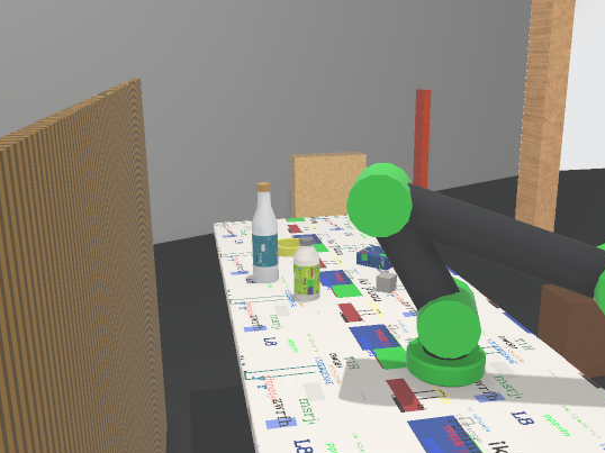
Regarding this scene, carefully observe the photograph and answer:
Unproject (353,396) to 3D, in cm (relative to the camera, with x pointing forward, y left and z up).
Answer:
(95.7, -7.9, -26.3)

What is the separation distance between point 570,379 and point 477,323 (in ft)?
0.649

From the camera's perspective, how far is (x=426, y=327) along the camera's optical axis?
966mm

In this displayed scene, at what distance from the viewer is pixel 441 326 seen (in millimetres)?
961

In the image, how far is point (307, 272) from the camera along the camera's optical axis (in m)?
1.307

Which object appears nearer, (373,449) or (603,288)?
(373,449)

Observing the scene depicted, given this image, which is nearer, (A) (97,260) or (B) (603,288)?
(A) (97,260)

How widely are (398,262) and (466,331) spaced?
0.148 metres

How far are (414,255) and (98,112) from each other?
516 millimetres

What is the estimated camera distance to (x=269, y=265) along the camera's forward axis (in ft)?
4.664

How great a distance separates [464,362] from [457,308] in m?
0.099

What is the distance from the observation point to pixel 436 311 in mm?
956

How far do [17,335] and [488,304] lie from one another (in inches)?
41.73

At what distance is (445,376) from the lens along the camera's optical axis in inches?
38.18

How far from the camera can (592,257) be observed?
2.995 feet

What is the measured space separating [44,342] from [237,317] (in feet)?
2.506

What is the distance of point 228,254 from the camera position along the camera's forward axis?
5.389 feet

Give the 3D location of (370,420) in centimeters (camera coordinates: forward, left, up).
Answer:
(89.2, -9.8, -28.1)

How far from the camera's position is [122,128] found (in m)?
1.194

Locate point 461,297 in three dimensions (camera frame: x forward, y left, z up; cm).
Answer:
(97.0, -25.1, -11.2)
